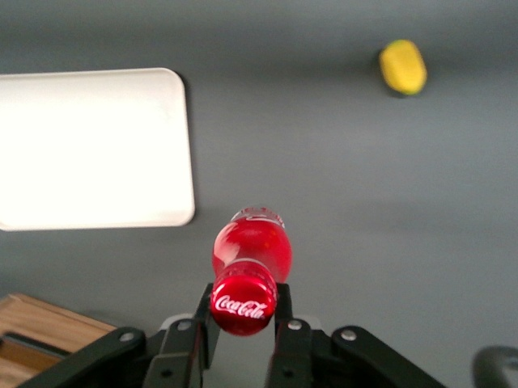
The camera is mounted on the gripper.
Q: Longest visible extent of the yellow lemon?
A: Approx. 8.4 centimetres
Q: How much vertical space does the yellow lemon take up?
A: Approx. 4.9 centimetres
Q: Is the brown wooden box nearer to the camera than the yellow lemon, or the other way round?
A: The yellow lemon
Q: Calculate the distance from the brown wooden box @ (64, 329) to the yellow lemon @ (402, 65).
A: Approx. 72.9 centimetres
